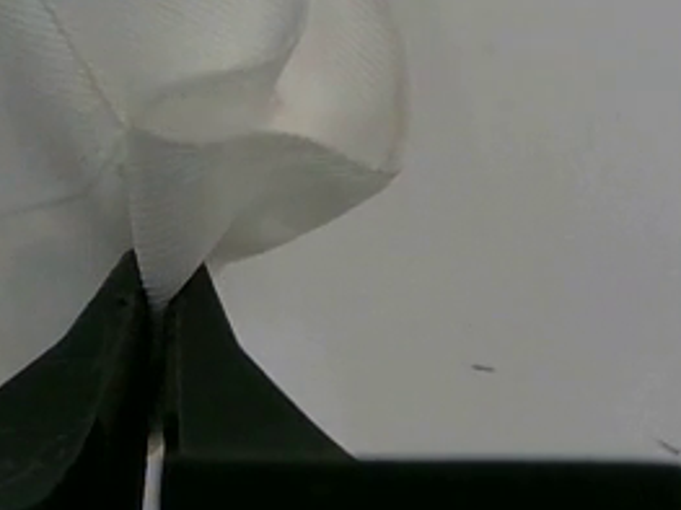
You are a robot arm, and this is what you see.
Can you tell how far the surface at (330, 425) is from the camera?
about 31.3 cm
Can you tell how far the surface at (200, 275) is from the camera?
about 13.2 cm
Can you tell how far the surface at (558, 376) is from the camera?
about 33.9 cm
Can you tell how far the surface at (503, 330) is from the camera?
about 32.6 cm
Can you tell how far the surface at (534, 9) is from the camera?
about 29.7 cm
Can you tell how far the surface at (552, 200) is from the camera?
about 31.9 cm
